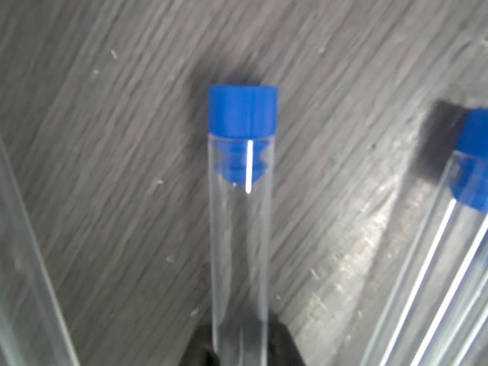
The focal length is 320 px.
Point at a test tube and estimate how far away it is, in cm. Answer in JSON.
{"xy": [243, 107], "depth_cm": 7.0}
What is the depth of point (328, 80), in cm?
7.9
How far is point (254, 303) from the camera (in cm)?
8.9
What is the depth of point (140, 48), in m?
0.078
